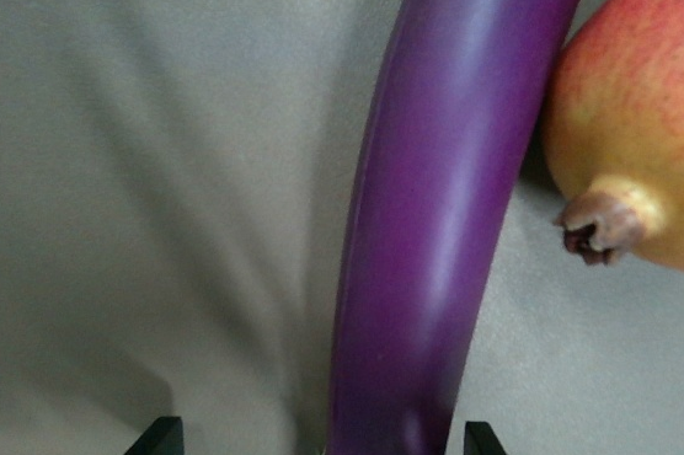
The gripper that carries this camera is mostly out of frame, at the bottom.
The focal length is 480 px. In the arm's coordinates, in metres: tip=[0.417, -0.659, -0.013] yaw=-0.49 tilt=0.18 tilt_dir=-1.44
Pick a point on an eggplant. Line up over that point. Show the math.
Eggplant: at (437, 277)
Spot straight below the gripper: (324, 448)
Error right in the picture ~ 0.026 m
Error up in the picture ~ 0.070 m
Picture right, in the arm's axes = (cos(yaw), sin(yaw)) = (cos(-0.49), sin(-0.49)) = (0.882, -0.471)
Picture up, in the arm's axes = (-sin(yaw), cos(yaw)) = (0.471, 0.882)
Move = error right * picture right + error up * picture up = 0.026 * (0.882, -0.471) + 0.070 * (0.471, 0.882) = (0.056, 0.049) m
Target = tip + move = (0.417, -0.659) + (0.056, 0.049) = (0.473, -0.610) m
Distance to move = sqrt(0.056**2 + 0.049**2) = 0.074 m
Lined up before moving (within 0.02 m)? 0.074 >= 0.02, so no
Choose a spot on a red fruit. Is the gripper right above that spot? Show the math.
Red fruit: at (658, 154)
Spot straight below the gripper: (324, 448)
Error right in the picture ~ 0.065 m
Error up in the picture ~ 0.097 m
Picture right, in the arm's axes = (cos(yaw), sin(yaw)) = (cos(-0.49), sin(-0.49)) = (0.882, -0.471)
Picture up, in the arm's axes = (-sin(yaw), cos(yaw)) = (0.471, 0.882)
Move = error right * picture right + error up * picture up = 0.065 * (0.882, -0.471) + 0.097 * (0.471, 0.882) = (0.103, 0.055) m
Target = tip + move = (0.417, -0.659) + (0.103, 0.055) = (0.520, -0.604) m
Distance to move = sqrt(0.103**2 + 0.055**2) = 0.117 m
Lined up (within 0.02 m)? 0.117 >= 0.02, so no
